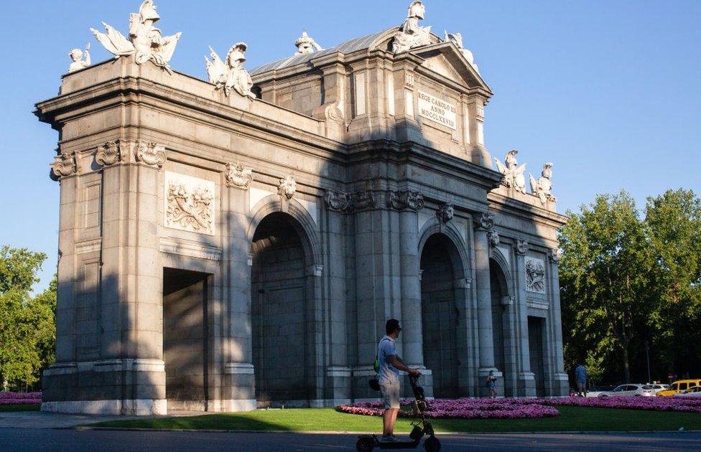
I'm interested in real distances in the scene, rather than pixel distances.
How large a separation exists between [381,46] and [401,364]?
3254 cm

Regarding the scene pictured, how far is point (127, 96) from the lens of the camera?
3691 cm

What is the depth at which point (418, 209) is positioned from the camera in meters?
47.4

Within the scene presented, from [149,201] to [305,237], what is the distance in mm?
10117

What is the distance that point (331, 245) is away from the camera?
45719 mm

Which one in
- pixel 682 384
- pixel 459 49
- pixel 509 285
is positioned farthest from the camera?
pixel 682 384

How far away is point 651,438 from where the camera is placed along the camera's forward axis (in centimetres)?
2472

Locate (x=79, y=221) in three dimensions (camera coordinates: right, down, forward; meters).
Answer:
(-10.23, -0.18, 37.69)

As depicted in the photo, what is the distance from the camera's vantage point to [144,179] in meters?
36.5

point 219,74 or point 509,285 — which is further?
point 509,285

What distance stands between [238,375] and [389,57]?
17.3 m

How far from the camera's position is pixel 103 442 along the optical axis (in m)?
21.3

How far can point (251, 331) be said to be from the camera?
136ft

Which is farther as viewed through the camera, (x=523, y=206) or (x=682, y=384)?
(x=682, y=384)

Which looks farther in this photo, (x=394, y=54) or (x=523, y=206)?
(x=523, y=206)

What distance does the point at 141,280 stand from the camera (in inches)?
1414

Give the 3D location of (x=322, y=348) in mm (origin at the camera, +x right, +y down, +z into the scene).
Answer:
(-1238, 5481, 44719)

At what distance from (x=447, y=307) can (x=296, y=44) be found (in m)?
16.4

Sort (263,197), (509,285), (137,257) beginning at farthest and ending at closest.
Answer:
(509,285)
(263,197)
(137,257)

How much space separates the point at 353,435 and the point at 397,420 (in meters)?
5.49

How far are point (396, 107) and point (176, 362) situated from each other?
53.5ft

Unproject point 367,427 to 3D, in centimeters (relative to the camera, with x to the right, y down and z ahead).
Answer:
(47, 561, 2783)

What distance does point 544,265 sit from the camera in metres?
66.9
